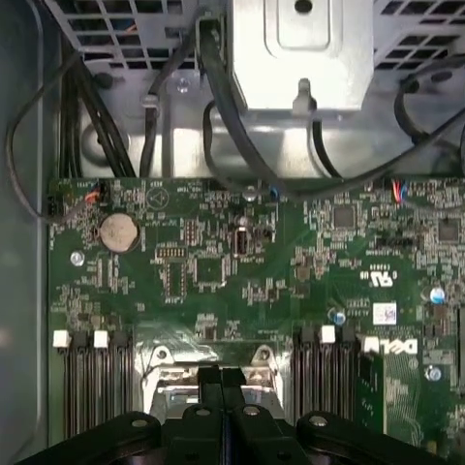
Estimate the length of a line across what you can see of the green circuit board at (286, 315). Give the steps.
Actual span ~ 22.7 cm
Edge pixels: (49, 315), (457, 315)
Apparent span = 457 - 49 = 408 px
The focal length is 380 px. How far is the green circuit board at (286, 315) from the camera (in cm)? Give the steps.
Depth = focal length * actual span / apparent span = 380 * 22.7 / 408 = 21.1 cm
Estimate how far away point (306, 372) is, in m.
0.209
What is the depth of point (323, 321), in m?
0.211
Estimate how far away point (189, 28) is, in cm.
17.8
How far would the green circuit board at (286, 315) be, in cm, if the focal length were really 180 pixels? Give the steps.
Depth = focal length * actual span / apparent span = 180 * 22.7 / 408 = 10.0 cm
